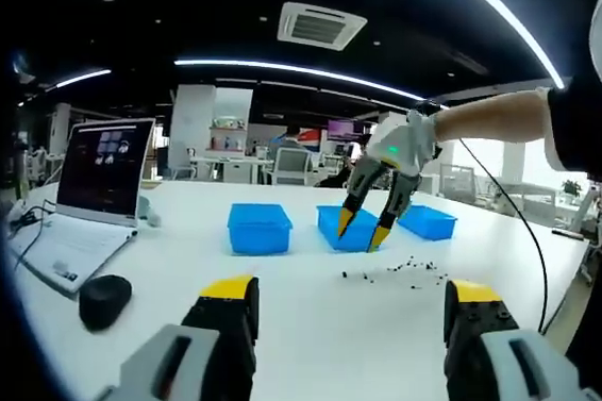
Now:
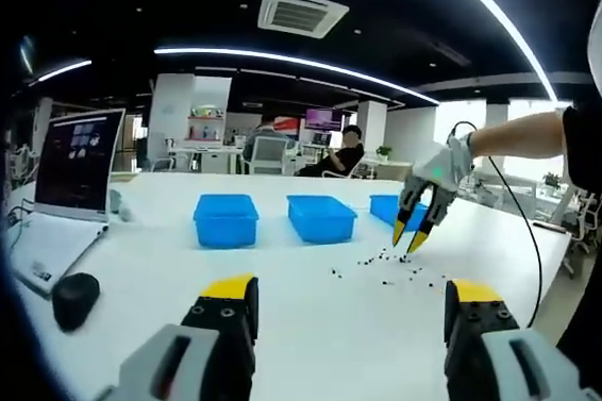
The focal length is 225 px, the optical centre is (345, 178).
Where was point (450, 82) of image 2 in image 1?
[468, 91]
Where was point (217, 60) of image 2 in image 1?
[238, 71]
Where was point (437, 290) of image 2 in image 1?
hidden
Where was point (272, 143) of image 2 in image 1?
[294, 154]
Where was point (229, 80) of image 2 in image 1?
[250, 91]
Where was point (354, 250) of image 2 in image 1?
[384, 257]
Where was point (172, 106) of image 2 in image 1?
[194, 117]
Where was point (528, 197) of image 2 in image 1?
[547, 205]
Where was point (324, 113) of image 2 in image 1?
[346, 124]
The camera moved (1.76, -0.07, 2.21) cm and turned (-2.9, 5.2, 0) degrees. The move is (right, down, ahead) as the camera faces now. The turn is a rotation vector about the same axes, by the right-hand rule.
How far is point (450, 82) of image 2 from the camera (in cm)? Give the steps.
Match in image 1: (468, 91)
Lens distortion: too large to triangulate
Depth by eye ≈ 374.5 cm
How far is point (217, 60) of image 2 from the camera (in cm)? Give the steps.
Match in image 1: (238, 71)
Lens distortion: too large to triangulate
Depth by eye ≈ 343.6 cm
